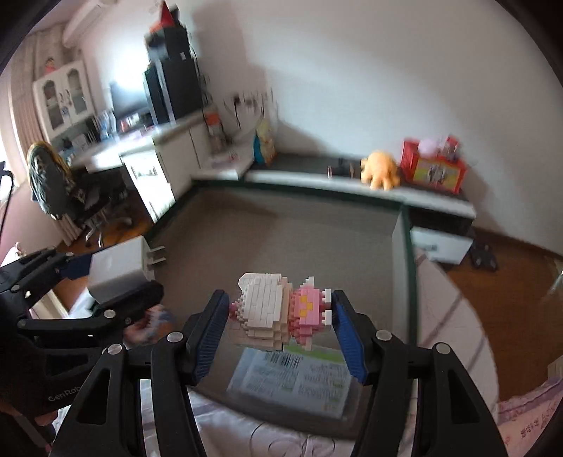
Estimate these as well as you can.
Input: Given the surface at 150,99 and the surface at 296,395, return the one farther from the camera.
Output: The surface at 150,99.
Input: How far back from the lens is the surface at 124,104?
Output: About 101.4 cm.
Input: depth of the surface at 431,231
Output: About 82.3 cm.
